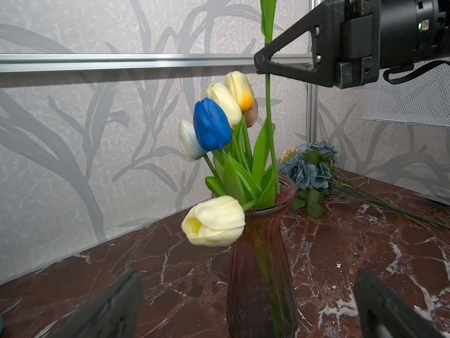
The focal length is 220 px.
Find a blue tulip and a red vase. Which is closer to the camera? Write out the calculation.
Blue tulip: at (212, 128), depth ≈ 18.4 cm
Red vase: at (262, 310), depth ≈ 26.6 cm
Comparison: 18.4 < 26.6
Closer to the camera: blue tulip
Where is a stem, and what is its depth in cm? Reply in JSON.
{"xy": [270, 132], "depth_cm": 25.0}
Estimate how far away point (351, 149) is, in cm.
84.3
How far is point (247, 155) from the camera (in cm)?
25.4
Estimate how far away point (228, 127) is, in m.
0.194
